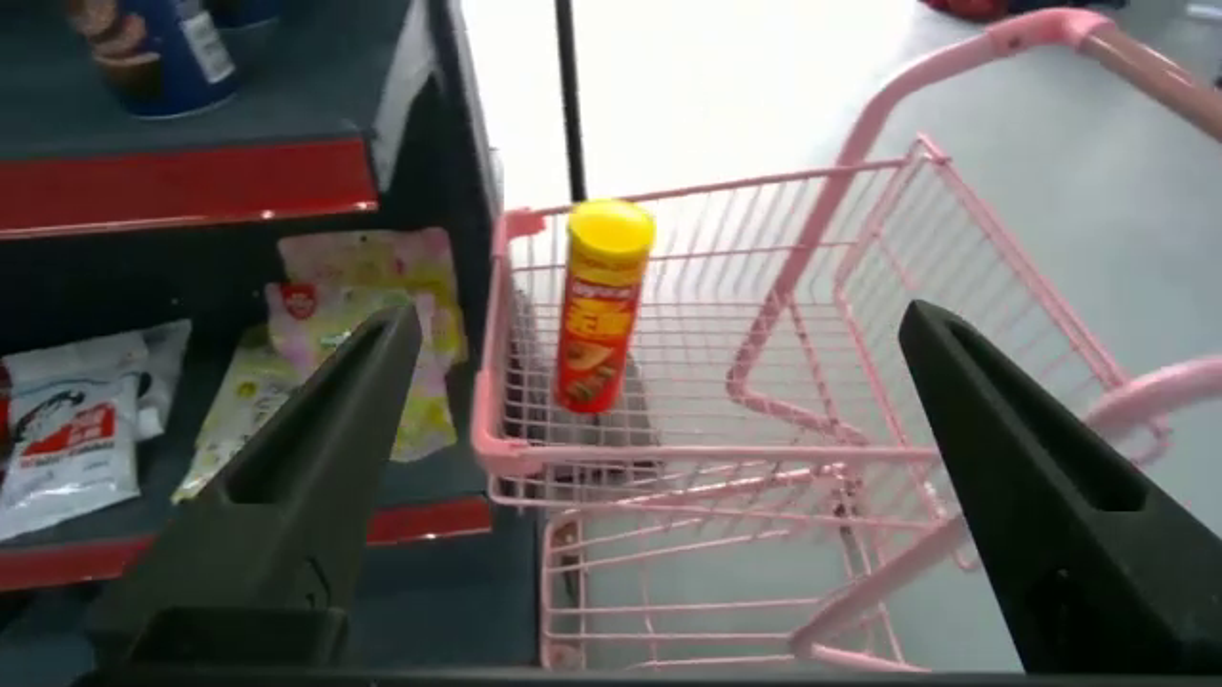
**Question:** narrower than 3 centimeters, the can @ [613, 228]? Reply YES or NO.
**Answer:** NO

